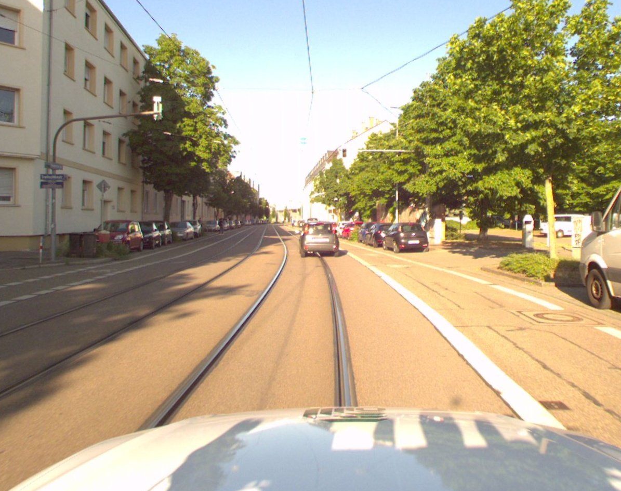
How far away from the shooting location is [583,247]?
895cm

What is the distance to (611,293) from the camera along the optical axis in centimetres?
800

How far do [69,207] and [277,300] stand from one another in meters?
19.5

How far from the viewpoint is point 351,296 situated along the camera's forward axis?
10.1 m

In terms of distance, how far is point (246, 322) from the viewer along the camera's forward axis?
7.98 metres

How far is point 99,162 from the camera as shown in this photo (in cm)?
2949

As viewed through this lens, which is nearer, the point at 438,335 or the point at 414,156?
the point at 438,335

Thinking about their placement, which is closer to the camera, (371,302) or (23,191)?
(371,302)

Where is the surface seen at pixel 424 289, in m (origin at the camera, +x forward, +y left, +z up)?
(10.74, -2.47, -0.91)

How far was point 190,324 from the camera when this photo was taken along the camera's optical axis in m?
7.55

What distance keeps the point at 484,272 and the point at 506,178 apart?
10.9 meters

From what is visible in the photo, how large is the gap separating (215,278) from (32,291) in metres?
4.13

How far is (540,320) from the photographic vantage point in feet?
24.2

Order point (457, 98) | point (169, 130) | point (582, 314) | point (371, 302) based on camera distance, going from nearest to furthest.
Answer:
point (582, 314)
point (371, 302)
point (457, 98)
point (169, 130)

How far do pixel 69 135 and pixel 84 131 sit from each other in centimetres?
308

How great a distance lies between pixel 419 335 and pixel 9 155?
19.9 metres

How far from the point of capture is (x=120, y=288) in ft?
37.3

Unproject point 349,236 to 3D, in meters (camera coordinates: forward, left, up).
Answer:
(40.65, -3.29, 0.80)

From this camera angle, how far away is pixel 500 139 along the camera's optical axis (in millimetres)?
12046

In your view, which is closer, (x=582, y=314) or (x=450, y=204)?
(x=582, y=314)

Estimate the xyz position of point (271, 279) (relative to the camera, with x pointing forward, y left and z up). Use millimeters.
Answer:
(13255, 983, -839)

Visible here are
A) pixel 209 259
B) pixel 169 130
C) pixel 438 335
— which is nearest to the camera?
pixel 438 335

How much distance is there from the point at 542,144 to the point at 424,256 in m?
11.2
